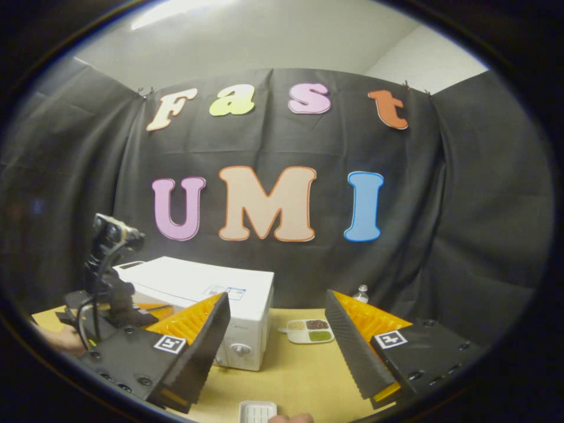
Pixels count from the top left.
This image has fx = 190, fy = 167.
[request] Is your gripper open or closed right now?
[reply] My gripper is open, with a wide gap between its two jaws.
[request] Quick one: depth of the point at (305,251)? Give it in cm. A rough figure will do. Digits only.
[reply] 72
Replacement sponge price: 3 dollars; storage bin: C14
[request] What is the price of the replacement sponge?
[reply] The replacement sponge costs 3 dollars.
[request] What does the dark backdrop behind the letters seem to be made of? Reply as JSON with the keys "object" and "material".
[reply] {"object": "dark backdrop", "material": "fabric"}
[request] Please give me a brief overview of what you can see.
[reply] I see a yellowish tabletop with a white boxy appliance on the left, a small divided dish of food and a small white tray near the front. Behind the table hangs a black cloth with large colourful letters on it. My two gripper jaws reach in from either side, and there is other dark equipment at the left.
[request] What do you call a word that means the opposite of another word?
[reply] An antonym
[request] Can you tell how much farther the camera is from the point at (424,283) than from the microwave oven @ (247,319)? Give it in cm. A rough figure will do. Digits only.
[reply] 36
